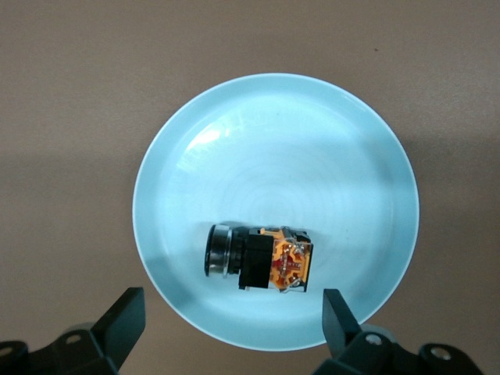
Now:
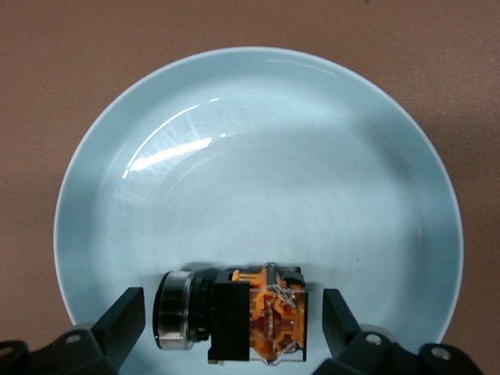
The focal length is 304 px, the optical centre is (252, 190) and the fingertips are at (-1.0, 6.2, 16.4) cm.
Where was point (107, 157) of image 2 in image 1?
[176, 138]
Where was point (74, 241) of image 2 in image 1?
[146, 196]
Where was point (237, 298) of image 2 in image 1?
[264, 245]
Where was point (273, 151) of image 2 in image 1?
[298, 147]
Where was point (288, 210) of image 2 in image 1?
[303, 191]
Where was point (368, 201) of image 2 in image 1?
[360, 192]
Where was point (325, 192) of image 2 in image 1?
[331, 182]
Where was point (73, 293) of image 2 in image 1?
[141, 232]
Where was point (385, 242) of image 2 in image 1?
[367, 222]
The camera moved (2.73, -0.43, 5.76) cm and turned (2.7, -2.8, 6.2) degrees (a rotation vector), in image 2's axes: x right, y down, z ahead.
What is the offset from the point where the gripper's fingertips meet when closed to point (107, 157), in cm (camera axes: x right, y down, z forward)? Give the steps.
In image 1: (176, 138)
Lens distortion: small
Without the rotation = (176, 138) rotated by (-2.7, 2.8, -6.2) degrees = (188, 161)
Parallax in x = 188 − 107 = 81 px
Pixels from centre = 188 − 252 = -64 px
Depth = (focal length × move right − pixels from centre × move ahead) / parallax = (304 × 2.73 − (-64) × 5.76) / 81 = (829.92 − (-368.64)) / 81 = 1198.56 / 81 = 14.8 cm
Right of the camera = (x − centre x) × depth / focal length = (107 − 252) × 14.8 / 304 = -7.1 cm
Down from the camera = (y − centre y) × depth / focal length = (157 − 190) × 14.8 / 304 = -1.6 cm
From the fingertips = (right, down, depth) − fingertips = (-7.1, -1.6, 14.8) − (-1.0, 6.2, 16.4) = (-6.1, -7.8, -1.6) cm
If I closed now, would that point be between the fingertips? no
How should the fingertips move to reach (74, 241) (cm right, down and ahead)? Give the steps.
In image 1: (146, 196)
Lens distortion: small
Without the rotation = (146, 196) rotated by (-2.7, 2.8, -6.2) degrees = (164, 221)
Parallax in x = 164 − 74 = 90 px
Pixels from centre = 164 − 252 = -88 px
Depth = (focal length × move right − pixels from centre × move ahead) / parallax = (304 × 2.73 − (-88) × 5.76) / 90 = (829.92 − (-506.88)) / 90 = 1336.8 / 90 = 14.9 cm
Right of the camera = (x − centre x) × depth / focal length = (74 − 252) × 14.9 / 304 = -8.7 cm
Down from the camera = (y − centre y) × depth / focal length = (241 − 190) × 14.9 / 304 = 2.5 cm
From the fingertips = (right, down, depth) − fingertips = (-8.7, 2.5, 14.9) − (-1.0, 6.2, 16.4) = (-7.7, -3.7, -1.5) cm
If I closed now, would that point be between the fingertips? no
